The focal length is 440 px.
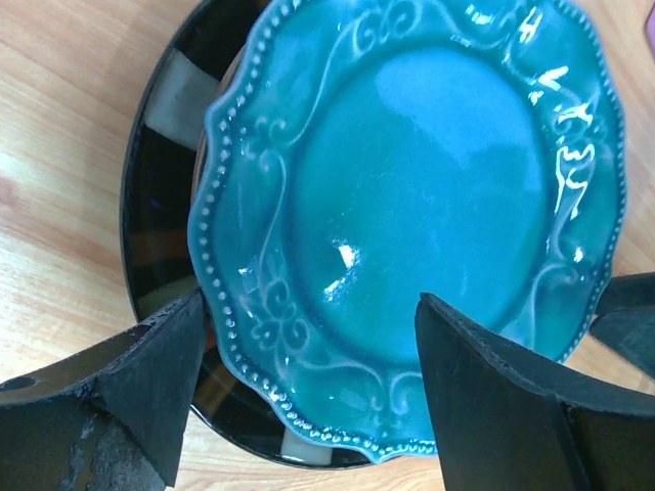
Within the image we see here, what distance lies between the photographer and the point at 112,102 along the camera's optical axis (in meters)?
0.152

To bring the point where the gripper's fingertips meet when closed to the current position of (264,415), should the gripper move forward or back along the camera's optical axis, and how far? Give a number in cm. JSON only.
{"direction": "forward", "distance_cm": 2.3}

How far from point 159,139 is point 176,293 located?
0.166ft

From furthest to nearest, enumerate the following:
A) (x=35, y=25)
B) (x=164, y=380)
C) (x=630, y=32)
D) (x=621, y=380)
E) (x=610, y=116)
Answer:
(x=621, y=380), (x=630, y=32), (x=610, y=116), (x=35, y=25), (x=164, y=380)

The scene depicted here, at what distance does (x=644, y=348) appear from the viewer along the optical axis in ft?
0.595

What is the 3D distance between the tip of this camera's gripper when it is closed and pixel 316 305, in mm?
18

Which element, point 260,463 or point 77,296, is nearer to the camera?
point 77,296

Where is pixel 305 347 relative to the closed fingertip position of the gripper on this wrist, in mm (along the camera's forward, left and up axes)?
(13, 3, -19)

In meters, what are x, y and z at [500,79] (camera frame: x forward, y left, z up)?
(0.183, -0.071, 0.068)

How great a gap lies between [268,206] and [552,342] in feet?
0.514

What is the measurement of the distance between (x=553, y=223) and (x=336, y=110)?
12.4 cm

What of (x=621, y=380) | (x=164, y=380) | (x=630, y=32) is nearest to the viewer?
(x=164, y=380)

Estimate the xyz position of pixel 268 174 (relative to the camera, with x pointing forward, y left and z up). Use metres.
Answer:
(0.143, 0.019, 0.023)

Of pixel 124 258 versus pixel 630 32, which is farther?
pixel 630 32

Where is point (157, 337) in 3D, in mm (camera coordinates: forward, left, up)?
(100, 39, -21)

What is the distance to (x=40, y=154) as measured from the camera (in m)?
0.144

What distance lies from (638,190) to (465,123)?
216 millimetres

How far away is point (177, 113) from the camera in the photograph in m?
0.140

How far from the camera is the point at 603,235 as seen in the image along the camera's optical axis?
209 millimetres

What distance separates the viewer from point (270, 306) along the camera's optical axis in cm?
15.1

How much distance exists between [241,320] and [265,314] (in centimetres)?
1.1

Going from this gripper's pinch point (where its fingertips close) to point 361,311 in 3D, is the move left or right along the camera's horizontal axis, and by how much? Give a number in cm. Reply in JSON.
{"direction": "right", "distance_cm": 1.9}

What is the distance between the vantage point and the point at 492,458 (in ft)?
0.287

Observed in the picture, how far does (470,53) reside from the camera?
17.4 centimetres

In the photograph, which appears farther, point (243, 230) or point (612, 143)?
point (612, 143)

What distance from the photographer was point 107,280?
0.160 meters
